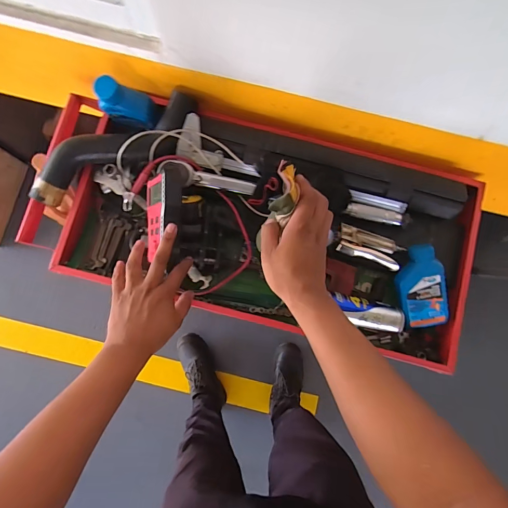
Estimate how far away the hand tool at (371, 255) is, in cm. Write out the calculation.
Edge pixels: (338, 244), (399, 267)
True size across the line of sight ≈ 10.9 cm
Size in pixels = √((399 - 338)² + (267 - 244)²) = 65 px
Focal length ≈ 340 px
Distance from the camera = focal length · true size / size in pixels = 340 · 10.9 / 65 = 57.0 cm
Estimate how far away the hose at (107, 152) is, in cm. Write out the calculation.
Edge pixels: (31, 186), (197, 111)
True size across the line of sight ≈ 30.6 cm
Size in pixels = √((197 - 31)² + (186 - 111)²) = 182 px
Distance from the camera = focal length · true size / size in pixels = 340 · 30.6 / 182 = 57.2 cm
